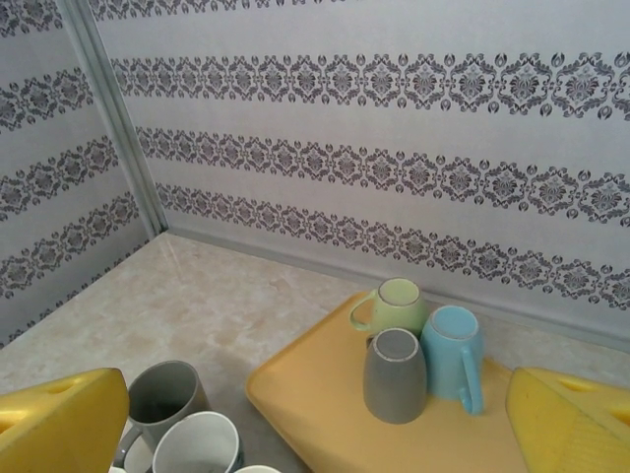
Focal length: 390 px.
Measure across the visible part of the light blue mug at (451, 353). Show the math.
Physical size ≈ 11.9 cm
Opposite edges: (451, 305), (451, 398)
Size in pixels = 398 - 305 = 93 px
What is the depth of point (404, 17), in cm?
48.2
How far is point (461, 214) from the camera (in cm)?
58.8
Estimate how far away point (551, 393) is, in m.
0.08
